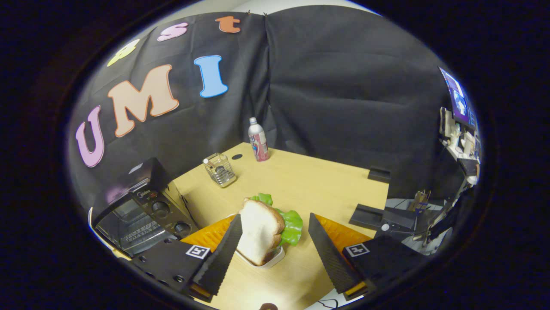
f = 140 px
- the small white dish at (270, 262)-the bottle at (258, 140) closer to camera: small white dish
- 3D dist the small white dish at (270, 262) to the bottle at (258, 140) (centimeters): 48.6
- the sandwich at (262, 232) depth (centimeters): 16.8
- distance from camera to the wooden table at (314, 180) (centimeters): 41.9
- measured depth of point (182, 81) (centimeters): 47.5
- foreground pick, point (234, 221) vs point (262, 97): point (234, 221)
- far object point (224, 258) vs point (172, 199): point (172, 199)
